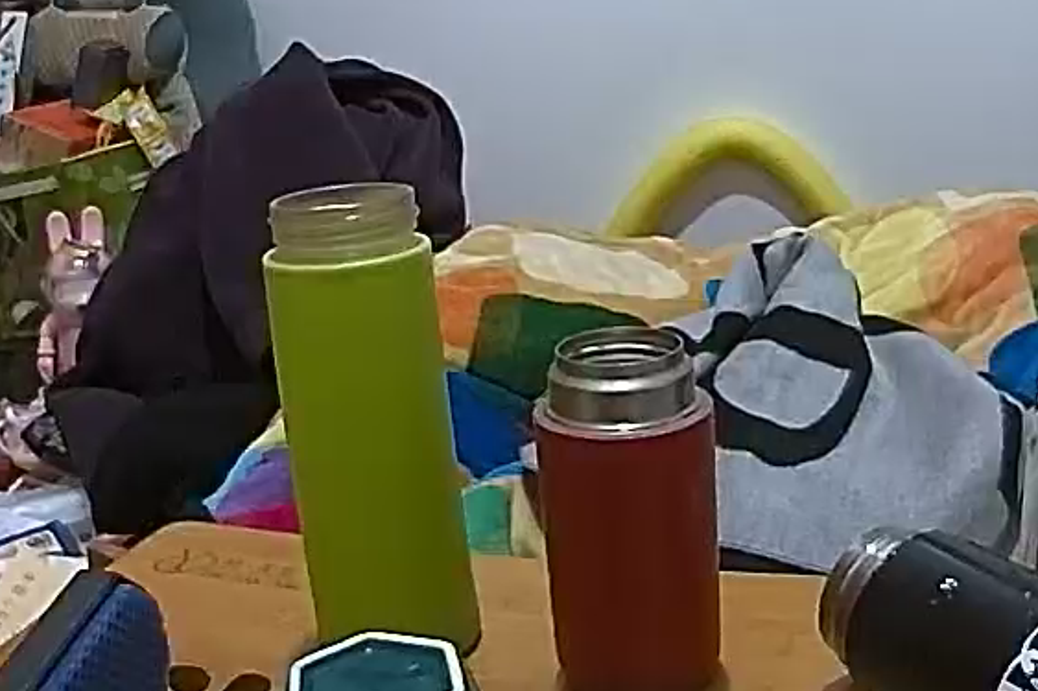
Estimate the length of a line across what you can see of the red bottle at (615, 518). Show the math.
Real size ≈ 5.8 cm
Opposite edges: (543, 521), (715, 516)
Apparent size = √((715 − 543)² + (521 − 516)²) = 172 px
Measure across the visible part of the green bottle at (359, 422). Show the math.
Real size ≈ 6.0 cm
Opposite edges: (287, 433), (448, 410)
Apparent size = √((448 − 287)² + (433 − 410)²) = 163 px
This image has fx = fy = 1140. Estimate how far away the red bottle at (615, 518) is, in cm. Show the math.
Distance = focal length × real size ÷ apparent size = 1140 × 5.8 ÷ 172 = 38.4 cm
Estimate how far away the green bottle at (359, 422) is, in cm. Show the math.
Distance = focal length × real size ÷ apparent size = 1140 × 6.0 ÷ 163 = 42.0 cm
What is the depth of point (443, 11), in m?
1.983
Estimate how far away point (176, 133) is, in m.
1.872
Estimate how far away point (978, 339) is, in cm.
98.9
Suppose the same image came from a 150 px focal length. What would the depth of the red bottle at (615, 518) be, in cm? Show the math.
Distance = focal length × real size ÷ apparent size = 150 × 5.8 ÷ 172 = 5.1 cm
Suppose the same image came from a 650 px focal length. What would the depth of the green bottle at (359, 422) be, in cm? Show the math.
Distance = focal length × real size ÷ apparent size = 650 × 6.0 ÷ 163 = 23.9 cm
